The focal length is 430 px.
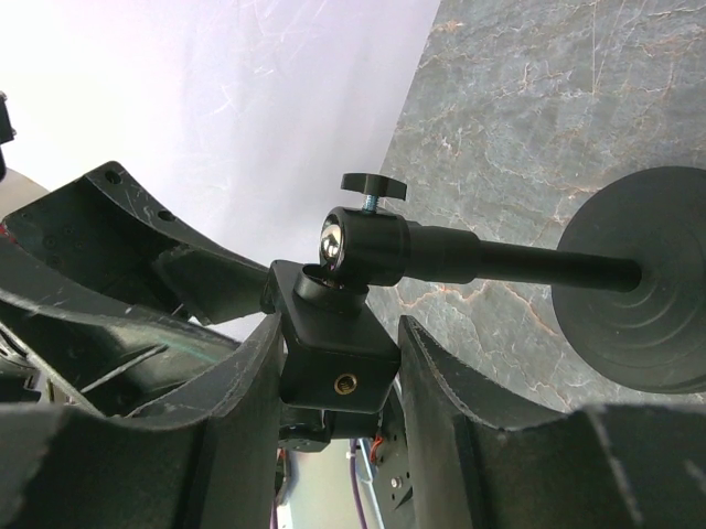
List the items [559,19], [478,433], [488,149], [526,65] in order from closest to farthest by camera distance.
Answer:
[478,433], [559,19], [526,65], [488,149]

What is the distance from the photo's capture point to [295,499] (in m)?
0.773

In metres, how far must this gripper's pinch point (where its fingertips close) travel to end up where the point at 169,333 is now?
0.072

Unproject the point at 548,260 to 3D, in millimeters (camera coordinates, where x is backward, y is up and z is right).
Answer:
(-187, 2, 86)

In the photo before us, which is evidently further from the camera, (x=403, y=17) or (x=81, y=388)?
(x=403, y=17)

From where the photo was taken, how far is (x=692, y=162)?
209mm

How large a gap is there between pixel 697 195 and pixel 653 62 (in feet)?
0.295

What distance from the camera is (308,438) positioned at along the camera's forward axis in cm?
40.3

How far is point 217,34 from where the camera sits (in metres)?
0.499

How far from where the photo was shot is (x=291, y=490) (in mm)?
795

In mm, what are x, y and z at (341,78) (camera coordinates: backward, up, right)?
(-560, 243, -13)

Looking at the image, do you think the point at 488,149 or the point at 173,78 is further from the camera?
the point at 173,78

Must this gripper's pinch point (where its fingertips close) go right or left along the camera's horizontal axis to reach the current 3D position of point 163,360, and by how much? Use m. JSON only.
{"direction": "left", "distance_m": 0.076}

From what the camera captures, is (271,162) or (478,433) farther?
(271,162)

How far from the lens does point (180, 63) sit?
1.667ft

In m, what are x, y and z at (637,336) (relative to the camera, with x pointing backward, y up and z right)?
(-0.209, -0.035, 0.140)

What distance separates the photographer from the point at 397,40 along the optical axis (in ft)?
1.778

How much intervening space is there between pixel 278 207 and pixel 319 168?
0.088 m

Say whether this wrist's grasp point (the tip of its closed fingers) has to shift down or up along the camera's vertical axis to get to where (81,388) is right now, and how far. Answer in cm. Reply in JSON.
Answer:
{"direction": "down", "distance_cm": 3.1}

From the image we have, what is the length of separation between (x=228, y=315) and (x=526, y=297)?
0.660 ft

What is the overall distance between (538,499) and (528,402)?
0.109 feet

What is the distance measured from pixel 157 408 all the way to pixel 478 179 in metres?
0.342

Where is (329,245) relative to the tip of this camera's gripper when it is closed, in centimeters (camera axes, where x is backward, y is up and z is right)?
(-0.6, 2.8, -0.6)

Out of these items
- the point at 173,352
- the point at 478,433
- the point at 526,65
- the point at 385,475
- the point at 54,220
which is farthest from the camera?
the point at 385,475

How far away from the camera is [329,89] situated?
1.856 feet

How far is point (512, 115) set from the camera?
0.337 m

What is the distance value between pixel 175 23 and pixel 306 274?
461 mm
